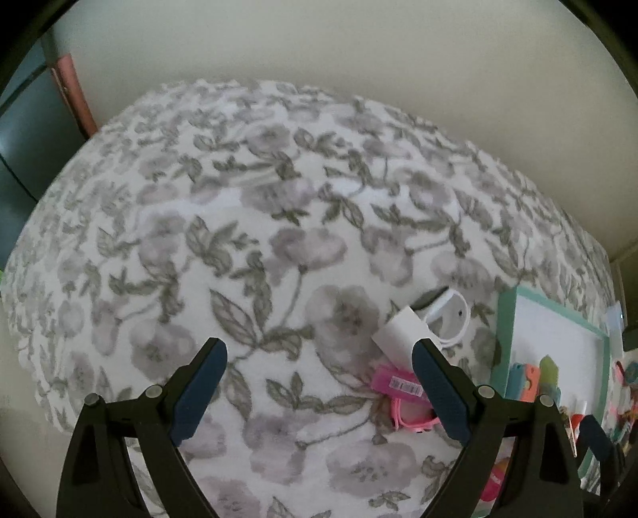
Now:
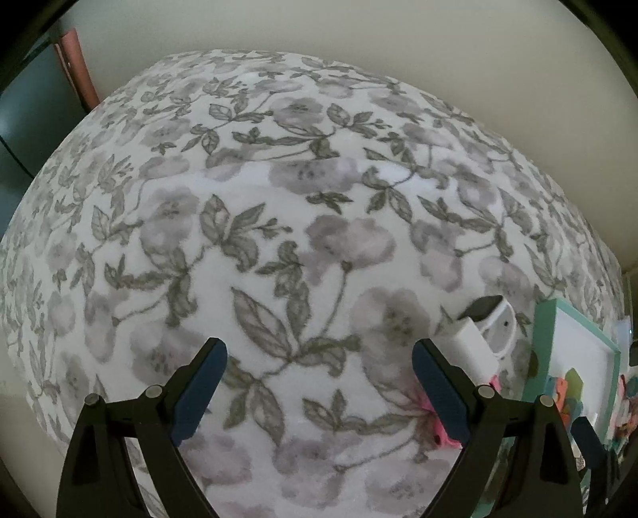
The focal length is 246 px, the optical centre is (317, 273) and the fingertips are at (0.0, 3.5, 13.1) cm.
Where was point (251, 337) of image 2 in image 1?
[225, 328]
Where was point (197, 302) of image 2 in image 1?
[184, 302]
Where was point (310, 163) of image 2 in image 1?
[274, 186]
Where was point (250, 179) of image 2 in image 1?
[225, 202]
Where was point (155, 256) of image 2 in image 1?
[151, 267]
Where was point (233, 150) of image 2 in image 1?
[213, 177]
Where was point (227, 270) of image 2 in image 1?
[206, 276]
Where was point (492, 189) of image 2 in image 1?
[447, 191]
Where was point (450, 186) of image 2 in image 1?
[401, 192]
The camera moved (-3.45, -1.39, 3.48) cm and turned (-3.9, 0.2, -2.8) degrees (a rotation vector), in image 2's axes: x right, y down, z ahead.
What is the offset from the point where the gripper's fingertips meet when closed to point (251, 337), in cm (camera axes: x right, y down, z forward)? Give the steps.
Match in image 1: (225, 328)
Lens distortion: small
With the camera's turn undone = (225, 328) rotated by (3.9, -0.2, 2.8) degrees = (223, 306)
Parallax in y = 306 - 337 = -31 px
Pixels from centre = 306 - 273 = 33 px
Depth = (focal length * move down - pixels from centre * move ahead) / parallax = (246 * (-1.39) - 33 * 3.48) / (-31) = (-341.94 - 114.84) / (-31) = -456.78 / (-31) = 14.7 cm
Right of the camera ≈ -4.2 cm
Down from the camera ≈ 4.0 cm
From the fingertips = (right, down, depth) - fingertips = (-4.2, 4.0, 14.7) - (0.0, 3.5, 13.1) = (-4.2, 0.5, 1.6) cm
Between the fingers? maybe
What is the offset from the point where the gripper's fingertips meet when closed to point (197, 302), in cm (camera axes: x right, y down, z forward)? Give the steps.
Match in image 1: (184, 302)
Lens distortion: large, but it has little effect on this depth
With the camera's turn undone = (184, 302) rotated by (3.9, -0.2, 2.8) degrees = (183, 279)
Parallax in y = 279 - 302 = -23 px
Pixels from centre = 279 - 273 = 6 px
Depth = (focal length * move down - pixels from centre * move ahead) / parallax = (246 * (-1.39) - 6 * 3.48) / (-23) = (-341.94 - 20.88) / (-23) = -362.82 / (-23) = 15.8 cm
Right of the camera ≈ -8.5 cm
Down from the camera ≈ 2.0 cm
From the fingertips = (right, down, depth) - fingertips = (-8.5, 2.0, 15.8) - (0.0, 3.5, 13.1) = (-8.5, -1.5, 2.7) cm
Between the fingers? no
